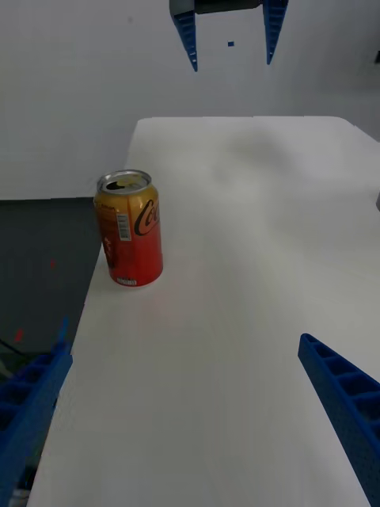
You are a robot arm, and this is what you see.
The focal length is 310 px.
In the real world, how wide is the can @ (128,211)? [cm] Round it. ~6 centimetres
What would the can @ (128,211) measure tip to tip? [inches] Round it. ~5 inches
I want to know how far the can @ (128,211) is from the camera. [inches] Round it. ~12 inches
